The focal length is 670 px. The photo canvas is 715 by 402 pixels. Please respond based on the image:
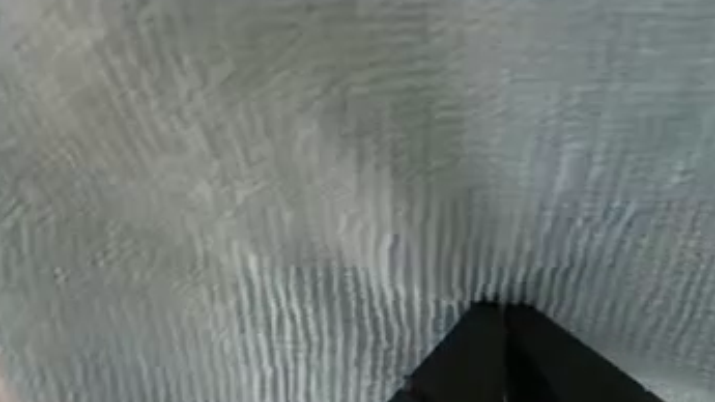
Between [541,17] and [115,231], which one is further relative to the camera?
[115,231]

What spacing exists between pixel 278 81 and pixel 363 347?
4.4 cm

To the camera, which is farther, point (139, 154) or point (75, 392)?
point (75, 392)

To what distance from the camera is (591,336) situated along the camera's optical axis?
0.101 m

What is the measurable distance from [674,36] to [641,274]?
0.034m

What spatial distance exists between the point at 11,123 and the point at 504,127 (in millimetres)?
73

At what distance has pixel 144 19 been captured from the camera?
9.5cm

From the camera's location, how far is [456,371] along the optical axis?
78 mm

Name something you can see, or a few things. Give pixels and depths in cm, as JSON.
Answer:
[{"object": "teal towel", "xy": [498, 85], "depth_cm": 8.7}]

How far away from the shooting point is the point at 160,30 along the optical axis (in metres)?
0.095

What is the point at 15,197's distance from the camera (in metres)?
0.113

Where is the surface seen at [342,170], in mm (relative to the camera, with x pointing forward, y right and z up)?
(97, -2, 4)

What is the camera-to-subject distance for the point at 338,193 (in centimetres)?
9.9

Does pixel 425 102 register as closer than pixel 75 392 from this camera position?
Yes

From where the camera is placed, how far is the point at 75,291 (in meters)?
0.119

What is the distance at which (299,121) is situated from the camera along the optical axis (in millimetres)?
96

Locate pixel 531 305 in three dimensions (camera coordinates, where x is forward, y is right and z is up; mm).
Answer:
(101, 27, -16)

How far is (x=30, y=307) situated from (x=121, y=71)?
0.049m
